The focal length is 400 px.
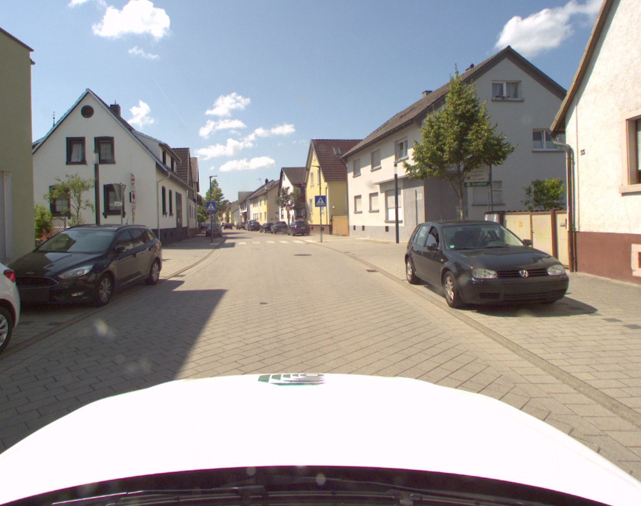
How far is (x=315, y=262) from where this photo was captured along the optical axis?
14197mm

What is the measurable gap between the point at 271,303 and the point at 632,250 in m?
7.10

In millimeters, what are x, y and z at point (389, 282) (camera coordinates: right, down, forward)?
(1604, 664, 9951)

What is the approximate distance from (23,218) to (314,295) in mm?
8930

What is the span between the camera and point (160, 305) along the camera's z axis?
7.33 m

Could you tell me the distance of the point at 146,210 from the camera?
23.1 metres

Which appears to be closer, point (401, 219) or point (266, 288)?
point (266, 288)

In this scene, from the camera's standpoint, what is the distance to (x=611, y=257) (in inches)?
358

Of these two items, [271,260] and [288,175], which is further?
[288,175]

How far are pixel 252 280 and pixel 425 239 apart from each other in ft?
14.1

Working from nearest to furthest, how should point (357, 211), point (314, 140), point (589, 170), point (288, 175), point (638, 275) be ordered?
point (638, 275), point (589, 170), point (357, 211), point (314, 140), point (288, 175)

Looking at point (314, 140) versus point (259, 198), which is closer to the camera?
point (314, 140)

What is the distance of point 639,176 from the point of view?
842 centimetres

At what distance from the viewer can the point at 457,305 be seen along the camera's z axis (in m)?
7.18

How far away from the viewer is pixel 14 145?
1031 centimetres

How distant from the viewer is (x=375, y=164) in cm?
2885

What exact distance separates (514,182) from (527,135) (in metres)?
2.68

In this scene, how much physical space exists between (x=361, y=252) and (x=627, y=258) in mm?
10044

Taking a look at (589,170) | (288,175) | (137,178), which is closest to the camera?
(589,170)

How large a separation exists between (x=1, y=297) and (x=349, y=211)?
31.1m

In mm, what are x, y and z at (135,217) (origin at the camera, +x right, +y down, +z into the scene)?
(-11059, -2085, 23028)

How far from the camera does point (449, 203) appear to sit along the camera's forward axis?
2236 cm

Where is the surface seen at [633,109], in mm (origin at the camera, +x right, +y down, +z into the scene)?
(5966, -2749, 8142)
